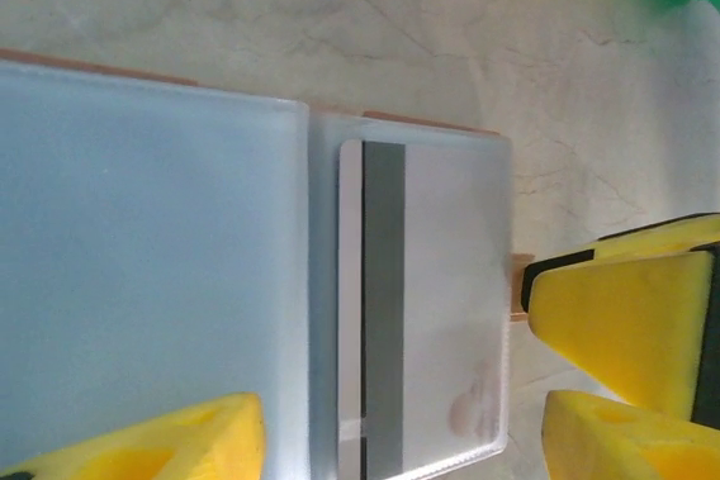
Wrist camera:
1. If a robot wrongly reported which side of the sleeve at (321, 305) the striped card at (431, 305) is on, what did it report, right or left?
left
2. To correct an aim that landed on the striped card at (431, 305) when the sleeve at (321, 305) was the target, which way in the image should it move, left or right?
left
